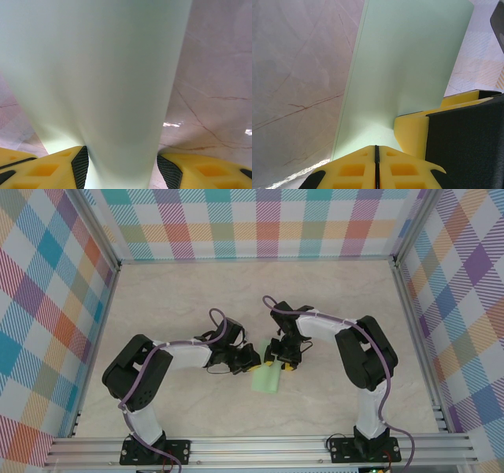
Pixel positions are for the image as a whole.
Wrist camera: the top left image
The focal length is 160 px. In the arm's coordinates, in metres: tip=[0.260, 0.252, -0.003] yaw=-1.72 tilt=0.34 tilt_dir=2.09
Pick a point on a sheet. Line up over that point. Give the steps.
Sheet: pixel (99, 78)
Where the gripper would land: (126, 153)
Offset right in the image ≈ -0.010 m
Offset up in the image ≈ 0.053 m
Image right, in the arm's axes = (cos(yaw), sin(yaw)) = (cos(-1.72), sin(-1.72)) = (-0.149, -0.989)
Image up, in the arm's axes = (-sin(yaw), cos(yaw)) = (0.989, -0.149)
Move = offset right × image right + offset up × image up = -0.010 × (-0.149, -0.989) + 0.053 × (0.989, -0.149) = (0.054, 0.002) m
New position = tip + move = (0.260, 0.252) + (0.054, 0.002) = (0.314, 0.254) m
Length of the move = √(0.054² + 0.002²) = 0.054 m
Lined up before the move (within 0.02 m)? 0.054 ≥ 0.02, so no
